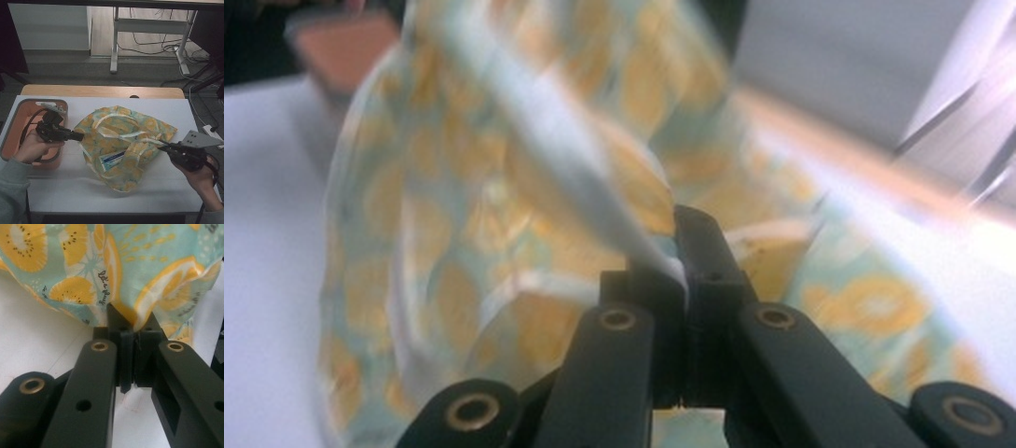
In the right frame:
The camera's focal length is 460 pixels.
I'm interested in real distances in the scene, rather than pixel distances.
Distance, pixel (836, 77) to pixel (998, 64)?
~4.2 feet.
Distance, pixel (269, 95) to pixel (777, 94)?
~5.4 feet.
Distance, pixel (807, 39) to pixel (807, 447)?
~5.8 feet.
For this image, determine the depth of pixel (972, 120).
~6.0 feet.
How far back from the lens is pixel (998, 64)?
~7.2 feet.
I'd like to know which is nearer the camera: pixel (836, 77) or pixel (269, 95).
Pixel (269, 95).
